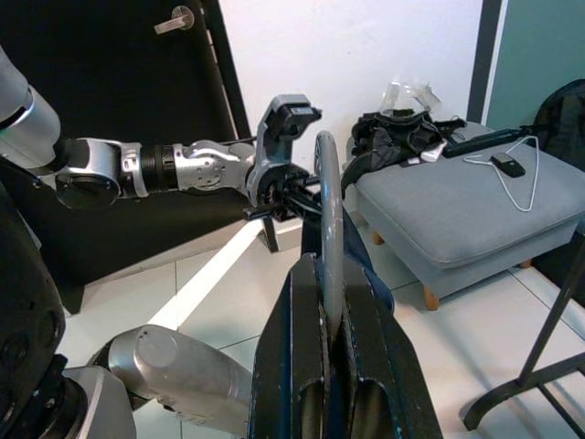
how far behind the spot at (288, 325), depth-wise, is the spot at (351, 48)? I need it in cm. 103
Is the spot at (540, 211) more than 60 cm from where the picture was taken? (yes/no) yes
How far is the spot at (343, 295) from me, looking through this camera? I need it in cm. 8
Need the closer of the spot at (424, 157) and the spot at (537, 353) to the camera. spot at (537, 353)
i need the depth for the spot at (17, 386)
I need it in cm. 24
